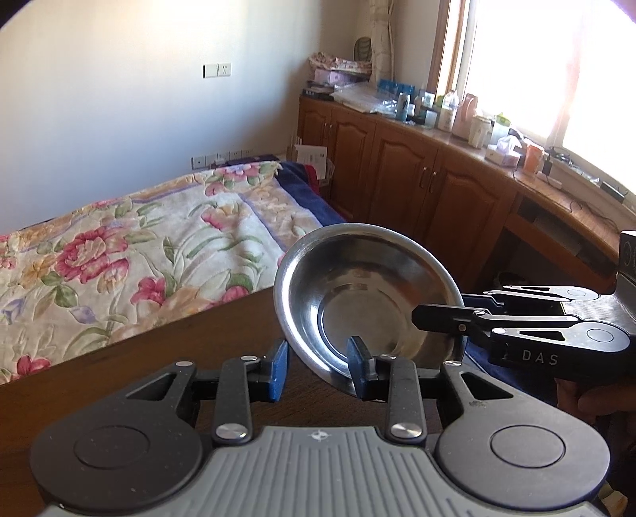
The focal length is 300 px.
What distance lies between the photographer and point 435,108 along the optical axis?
50.30 inches

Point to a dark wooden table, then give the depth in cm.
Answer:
(159, 358), 21.1 cm

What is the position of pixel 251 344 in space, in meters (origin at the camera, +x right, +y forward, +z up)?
(-0.058, 0.236, -0.057)

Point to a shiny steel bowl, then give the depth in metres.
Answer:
(366, 294), 0.218 metres

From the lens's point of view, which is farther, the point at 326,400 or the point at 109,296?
the point at 109,296

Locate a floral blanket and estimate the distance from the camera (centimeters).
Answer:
[139,255], 69.9 centimeters

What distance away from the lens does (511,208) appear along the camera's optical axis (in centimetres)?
89.2

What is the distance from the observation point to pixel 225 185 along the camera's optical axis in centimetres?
100.9

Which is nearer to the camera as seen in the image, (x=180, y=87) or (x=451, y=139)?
(x=451, y=139)

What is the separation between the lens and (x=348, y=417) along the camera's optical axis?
0.653 ft

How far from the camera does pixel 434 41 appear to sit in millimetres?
1161

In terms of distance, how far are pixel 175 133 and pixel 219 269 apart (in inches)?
50.48

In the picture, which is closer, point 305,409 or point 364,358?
point 364,358

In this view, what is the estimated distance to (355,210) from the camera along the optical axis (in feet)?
5.443

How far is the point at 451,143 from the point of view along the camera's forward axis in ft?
3.481

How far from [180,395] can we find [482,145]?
1.376 m

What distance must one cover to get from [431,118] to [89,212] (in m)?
1.588

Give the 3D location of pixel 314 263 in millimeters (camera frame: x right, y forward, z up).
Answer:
(-5, 205, 9)

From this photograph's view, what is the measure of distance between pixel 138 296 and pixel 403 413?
0.694 m

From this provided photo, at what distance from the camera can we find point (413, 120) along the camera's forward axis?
129.0 cm
